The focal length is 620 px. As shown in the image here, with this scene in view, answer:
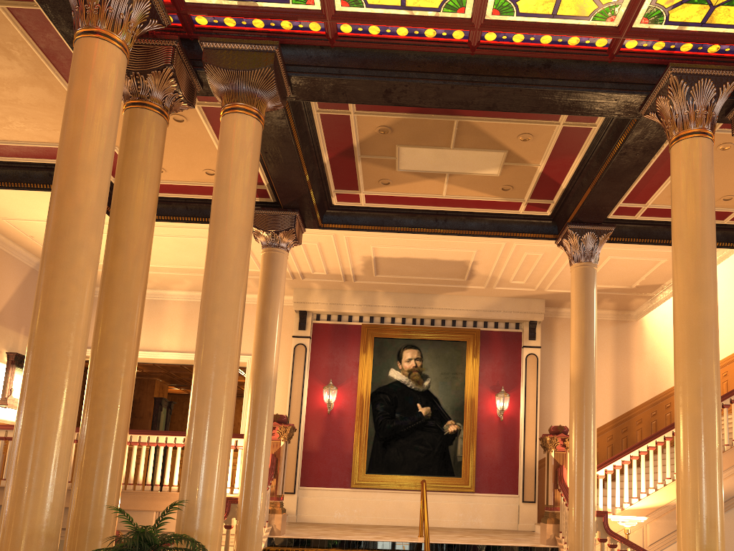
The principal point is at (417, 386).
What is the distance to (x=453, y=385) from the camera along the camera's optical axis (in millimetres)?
13148

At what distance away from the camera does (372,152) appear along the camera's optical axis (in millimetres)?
7435

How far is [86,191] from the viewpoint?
168 inches

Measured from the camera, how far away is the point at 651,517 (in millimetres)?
9337

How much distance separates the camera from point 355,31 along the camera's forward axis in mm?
5451

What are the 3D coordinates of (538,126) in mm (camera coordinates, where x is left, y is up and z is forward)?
(-1295, 2829, 6786)

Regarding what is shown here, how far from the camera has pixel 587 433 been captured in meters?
8.11

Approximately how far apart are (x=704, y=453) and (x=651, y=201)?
4641mm

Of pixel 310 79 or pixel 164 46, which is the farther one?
pixel 310 79

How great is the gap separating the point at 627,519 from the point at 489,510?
4.61 m

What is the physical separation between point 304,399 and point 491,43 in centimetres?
862

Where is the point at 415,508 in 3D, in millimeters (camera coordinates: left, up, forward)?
(-21, -2480, 12713)

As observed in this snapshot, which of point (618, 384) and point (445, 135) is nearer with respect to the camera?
point (445, 135)

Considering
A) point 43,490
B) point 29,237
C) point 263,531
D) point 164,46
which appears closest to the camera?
point 43,490

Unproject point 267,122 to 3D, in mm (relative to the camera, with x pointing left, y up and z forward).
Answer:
(1559, 2695, 6361)

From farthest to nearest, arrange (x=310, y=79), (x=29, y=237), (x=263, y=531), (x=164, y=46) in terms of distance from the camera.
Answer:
(x=29, y=237), (x=263, y=531), (x=310, y=79), (x=164, y=46)

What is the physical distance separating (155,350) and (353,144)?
8.01m

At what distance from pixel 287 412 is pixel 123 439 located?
26.1 feet

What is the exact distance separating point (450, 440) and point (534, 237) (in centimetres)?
521

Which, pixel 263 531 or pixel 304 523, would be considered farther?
pixel 304 523

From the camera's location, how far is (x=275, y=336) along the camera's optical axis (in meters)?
8.26

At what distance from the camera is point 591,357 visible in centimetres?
829

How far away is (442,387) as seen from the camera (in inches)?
517
